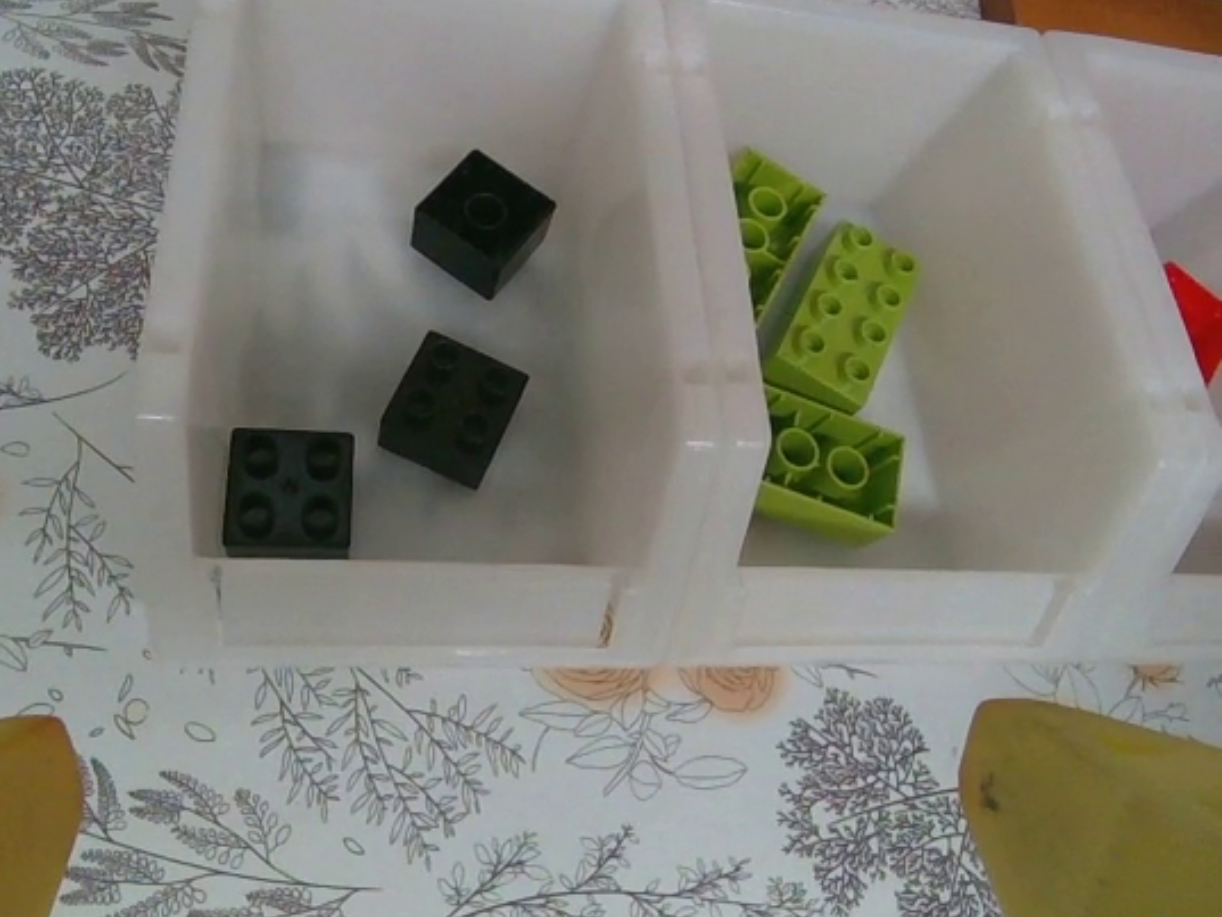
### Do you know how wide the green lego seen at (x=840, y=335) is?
approx. 3.1 cm

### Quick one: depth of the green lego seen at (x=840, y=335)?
approx. 27.7 cm

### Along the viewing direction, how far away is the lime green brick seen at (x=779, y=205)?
approx. 29.3 cm

